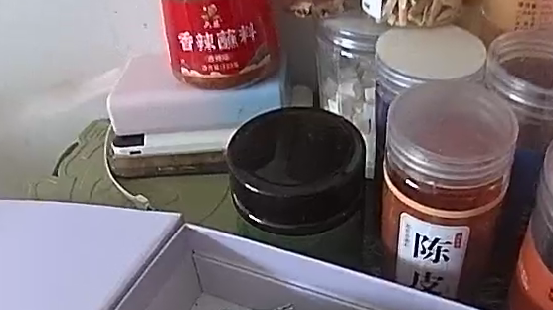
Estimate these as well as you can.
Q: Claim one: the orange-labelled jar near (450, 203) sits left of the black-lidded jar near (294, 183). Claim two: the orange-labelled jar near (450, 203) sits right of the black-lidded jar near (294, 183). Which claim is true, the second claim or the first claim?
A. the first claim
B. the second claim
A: B.
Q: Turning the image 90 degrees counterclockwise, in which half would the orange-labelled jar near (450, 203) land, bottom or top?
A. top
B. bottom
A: A.
